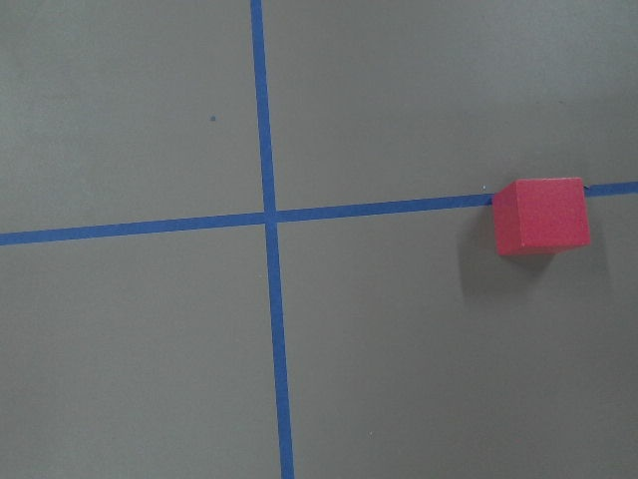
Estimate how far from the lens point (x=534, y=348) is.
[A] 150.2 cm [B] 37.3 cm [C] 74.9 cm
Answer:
[B]
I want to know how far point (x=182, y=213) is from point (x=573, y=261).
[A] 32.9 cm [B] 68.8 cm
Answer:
[A]
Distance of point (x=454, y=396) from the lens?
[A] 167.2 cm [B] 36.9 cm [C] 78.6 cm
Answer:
[B]
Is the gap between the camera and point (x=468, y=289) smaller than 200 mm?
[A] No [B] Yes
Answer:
[A]
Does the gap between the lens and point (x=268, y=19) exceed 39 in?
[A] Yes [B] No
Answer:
[B]
